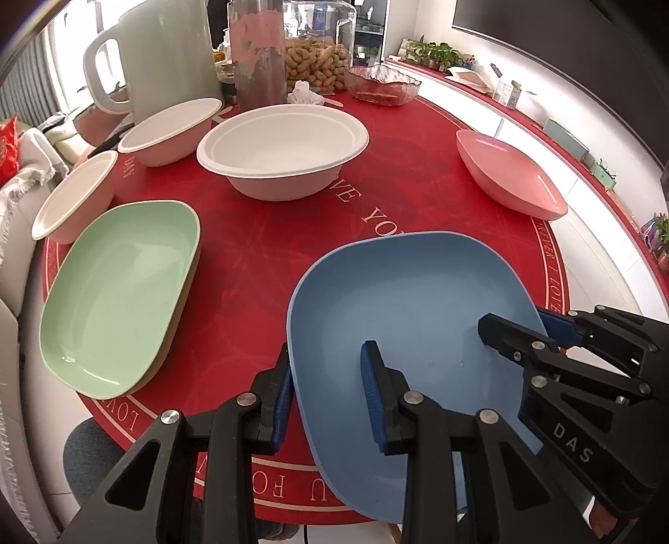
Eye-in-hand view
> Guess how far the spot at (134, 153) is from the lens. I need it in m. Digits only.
0.180
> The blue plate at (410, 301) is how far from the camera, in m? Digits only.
0.141
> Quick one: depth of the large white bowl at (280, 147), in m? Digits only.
0.211
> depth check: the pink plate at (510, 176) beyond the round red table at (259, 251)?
Yes.
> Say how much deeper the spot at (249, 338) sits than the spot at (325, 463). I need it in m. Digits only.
0.041
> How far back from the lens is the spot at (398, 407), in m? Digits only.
0.075
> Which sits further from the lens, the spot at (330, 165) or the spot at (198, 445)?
spot at (330, 165)
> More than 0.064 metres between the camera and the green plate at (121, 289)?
Yes.
